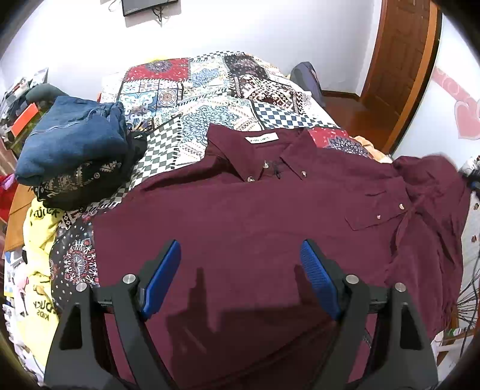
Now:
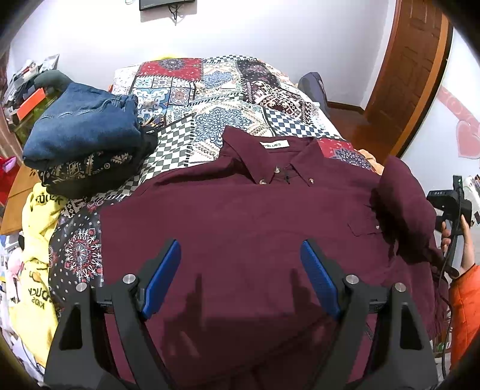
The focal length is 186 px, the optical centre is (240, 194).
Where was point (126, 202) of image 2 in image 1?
[116, 210]
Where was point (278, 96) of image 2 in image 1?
[267, 88]
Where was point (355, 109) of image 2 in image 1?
[350, 96]
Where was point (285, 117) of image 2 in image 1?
[274, 109]
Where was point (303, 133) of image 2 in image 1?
[294, 123]
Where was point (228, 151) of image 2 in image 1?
[212, 150]
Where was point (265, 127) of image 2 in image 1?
[253, 122]
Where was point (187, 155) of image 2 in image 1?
[174, 157]
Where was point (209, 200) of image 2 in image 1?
[194, 203]
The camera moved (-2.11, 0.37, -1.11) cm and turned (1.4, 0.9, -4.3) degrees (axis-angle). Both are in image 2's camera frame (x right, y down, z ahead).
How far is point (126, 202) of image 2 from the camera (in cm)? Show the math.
In image 1: (116, 210)
Lens distortion: too large to triangulate
Depth ≈ 23.1 cm
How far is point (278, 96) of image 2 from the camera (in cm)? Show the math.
In image 1: (267, 88)
Lens distortion: too large to triangulate
Depth ≈ 53.7 cm
